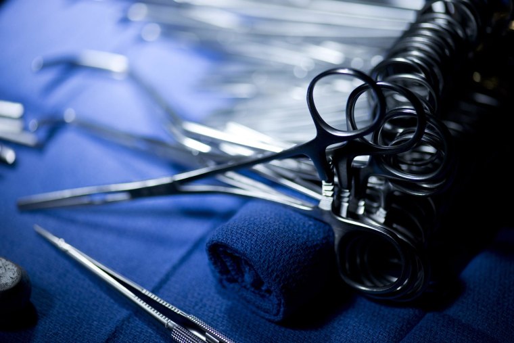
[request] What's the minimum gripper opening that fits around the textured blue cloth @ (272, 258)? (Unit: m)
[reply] Close to 0.055 m.
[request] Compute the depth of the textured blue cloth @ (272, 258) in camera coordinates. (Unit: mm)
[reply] Approximately 310 mm.
